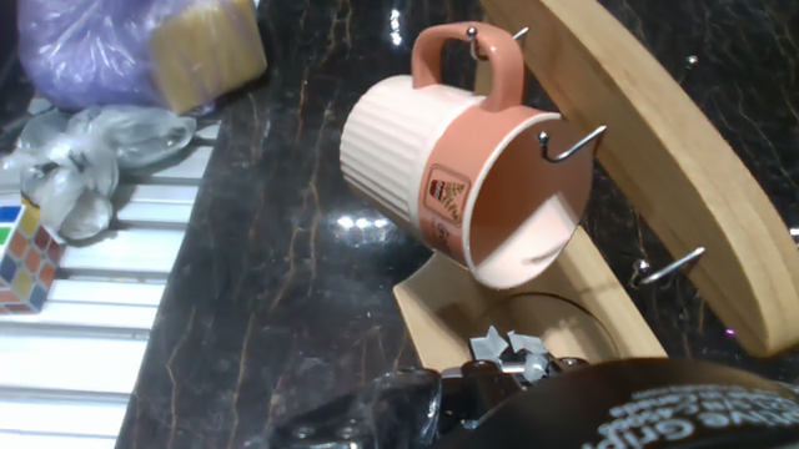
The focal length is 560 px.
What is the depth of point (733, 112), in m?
0.504
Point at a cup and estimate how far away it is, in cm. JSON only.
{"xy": [456, 168], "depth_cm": 23.5}
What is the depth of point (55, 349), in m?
0.375
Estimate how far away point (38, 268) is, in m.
0.389
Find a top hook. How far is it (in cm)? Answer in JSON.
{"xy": [472, 35], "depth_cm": 23.2}
